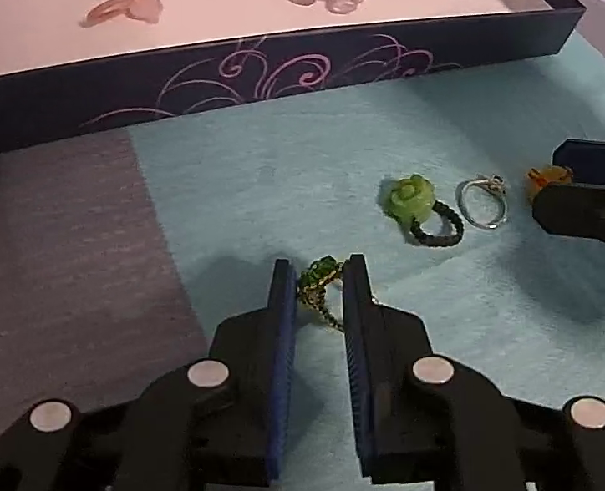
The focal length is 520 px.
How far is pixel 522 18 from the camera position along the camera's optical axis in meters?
0.190

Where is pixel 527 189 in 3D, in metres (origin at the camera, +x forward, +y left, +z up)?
(0.178, -0.084, 0.019)

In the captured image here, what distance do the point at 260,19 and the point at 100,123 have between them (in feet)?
0.276

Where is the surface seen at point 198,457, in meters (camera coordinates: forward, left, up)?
(0.073, 0.016, -0.033)

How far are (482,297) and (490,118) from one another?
0.082m

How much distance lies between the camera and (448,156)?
7.06 inches

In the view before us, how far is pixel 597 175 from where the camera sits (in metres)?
0.172

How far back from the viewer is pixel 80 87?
133 mm

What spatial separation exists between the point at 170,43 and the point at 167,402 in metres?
0.144

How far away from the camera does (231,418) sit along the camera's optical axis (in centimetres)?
8.0

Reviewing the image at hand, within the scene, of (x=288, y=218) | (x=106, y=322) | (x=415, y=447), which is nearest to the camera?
(x=415, y=447)

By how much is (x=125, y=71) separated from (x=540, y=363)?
15.2 cm

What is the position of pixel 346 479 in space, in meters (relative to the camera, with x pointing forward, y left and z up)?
(0.119, -0.010, -0.059)

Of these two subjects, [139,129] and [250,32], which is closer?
[139,129]

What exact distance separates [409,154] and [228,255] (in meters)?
0.075

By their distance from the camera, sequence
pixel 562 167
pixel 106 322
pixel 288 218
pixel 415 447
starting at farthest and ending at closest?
pixel 562 167, pixel 288 218, pixel 106 322, pixel 415 447

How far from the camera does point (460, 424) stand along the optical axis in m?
0.072

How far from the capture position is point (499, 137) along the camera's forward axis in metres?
0.190

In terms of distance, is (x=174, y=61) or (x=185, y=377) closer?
(x=185, y=377)

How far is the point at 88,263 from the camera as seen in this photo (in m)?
0.133

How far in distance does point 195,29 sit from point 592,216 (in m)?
0.159

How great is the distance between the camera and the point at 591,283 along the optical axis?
163mm
